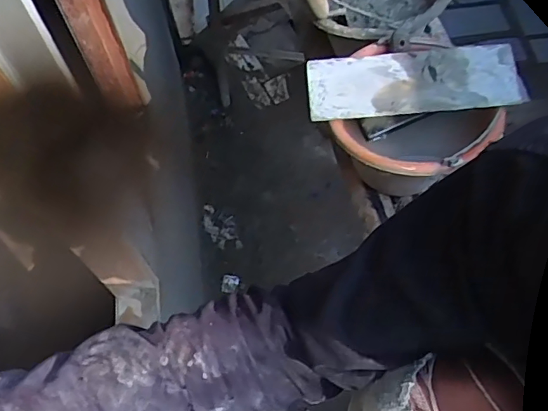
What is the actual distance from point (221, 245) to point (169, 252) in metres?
0.259

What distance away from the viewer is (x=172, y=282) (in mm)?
2426

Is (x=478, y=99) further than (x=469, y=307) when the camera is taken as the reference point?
Yes

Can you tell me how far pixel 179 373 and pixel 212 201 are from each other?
7.816 feet

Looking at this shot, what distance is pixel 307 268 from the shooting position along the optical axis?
259.2 centimetres

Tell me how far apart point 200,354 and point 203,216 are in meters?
2.311

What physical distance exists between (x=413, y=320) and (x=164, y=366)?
15.8 centimetres

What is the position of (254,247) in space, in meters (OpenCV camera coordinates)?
(-0.100, 0.211, 2.526)

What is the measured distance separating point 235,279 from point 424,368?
2.209m

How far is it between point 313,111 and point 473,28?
223.9cm

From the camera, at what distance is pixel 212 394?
1.076 feet

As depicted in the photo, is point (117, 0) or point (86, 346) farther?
point (117, 0)

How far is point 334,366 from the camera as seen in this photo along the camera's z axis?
1.074 ft

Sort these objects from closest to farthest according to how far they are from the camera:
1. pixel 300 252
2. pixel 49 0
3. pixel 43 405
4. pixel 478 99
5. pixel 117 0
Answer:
pixel 43 405 < pixel 478 99 < pixel 49 0 < pixel 117 0 < pixel 300 252

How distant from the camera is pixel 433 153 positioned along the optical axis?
0.811 meters

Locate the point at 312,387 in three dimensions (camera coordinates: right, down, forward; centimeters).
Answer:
(2.8, 13.1, 36.4)

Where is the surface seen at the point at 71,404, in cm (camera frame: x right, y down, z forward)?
(-11.0, 10.9, 27.6)

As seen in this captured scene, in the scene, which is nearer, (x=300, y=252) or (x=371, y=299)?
(x=371, y=299)

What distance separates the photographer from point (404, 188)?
858 millimetres

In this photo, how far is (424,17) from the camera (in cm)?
81.3

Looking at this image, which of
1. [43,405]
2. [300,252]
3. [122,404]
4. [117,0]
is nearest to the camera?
[43,405]

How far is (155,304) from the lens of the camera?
1313mm

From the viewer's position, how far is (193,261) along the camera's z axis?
2.513 meters
